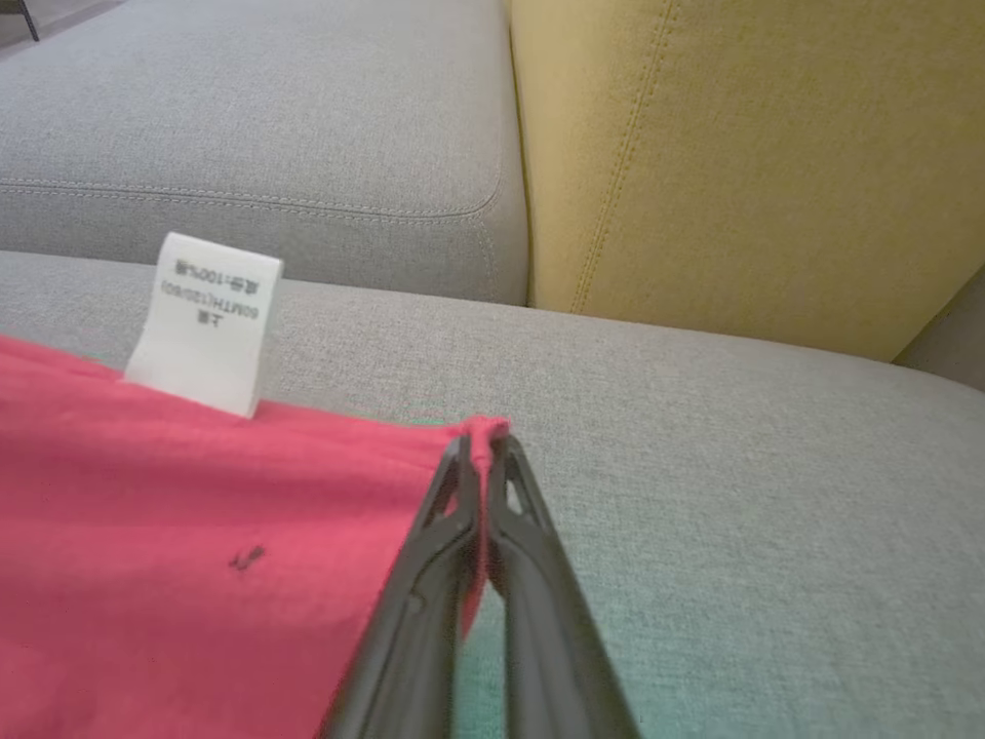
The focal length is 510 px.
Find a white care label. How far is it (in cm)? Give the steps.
Location: (195, 360)
Edge pixels: (188, 397), (228, 248)
Span in the image = √((228 − 188)² + (397 − 248)²) = 154 px
Physical span ≈ 5.1 cm
Distance = focal length × physical span / span in the image = 510 × 5.1 / 154 = 16.9 cm
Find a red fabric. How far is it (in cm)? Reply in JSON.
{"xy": [122, 509], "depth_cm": 15.5}
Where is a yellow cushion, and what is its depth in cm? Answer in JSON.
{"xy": [792, 155], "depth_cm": 28.0}
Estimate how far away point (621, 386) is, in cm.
22.1
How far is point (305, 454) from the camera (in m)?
0.159
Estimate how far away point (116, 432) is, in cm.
15.8
